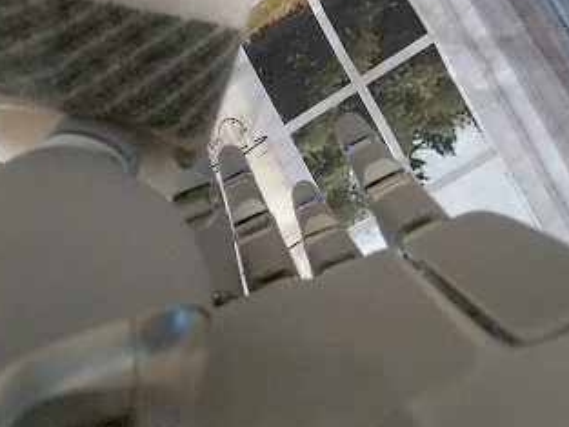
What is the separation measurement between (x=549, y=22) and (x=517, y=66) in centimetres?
4.9

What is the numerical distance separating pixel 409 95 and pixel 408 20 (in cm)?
6.9

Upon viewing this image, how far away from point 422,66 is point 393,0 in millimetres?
68

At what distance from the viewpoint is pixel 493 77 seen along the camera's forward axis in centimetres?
42.6

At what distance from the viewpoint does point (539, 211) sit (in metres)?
0.437

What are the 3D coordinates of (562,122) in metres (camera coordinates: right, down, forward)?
(0.264, -0.082, 0.429)

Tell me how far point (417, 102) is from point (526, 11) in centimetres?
12.9

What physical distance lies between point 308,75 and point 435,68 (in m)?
0.126

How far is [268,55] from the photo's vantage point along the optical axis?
1.390 ft

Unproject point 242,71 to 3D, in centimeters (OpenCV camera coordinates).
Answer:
(-4.7, -14.0, 42.5)

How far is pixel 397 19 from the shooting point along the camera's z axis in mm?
421

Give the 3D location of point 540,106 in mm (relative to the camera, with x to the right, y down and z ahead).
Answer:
(244, -97, 428)

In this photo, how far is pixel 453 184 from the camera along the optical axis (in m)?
0.434

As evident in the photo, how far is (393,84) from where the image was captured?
0.426 m

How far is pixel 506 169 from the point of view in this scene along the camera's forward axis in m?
0.433

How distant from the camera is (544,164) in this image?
1.418 ft

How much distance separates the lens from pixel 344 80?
426 millimetres

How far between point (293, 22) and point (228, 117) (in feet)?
0.372
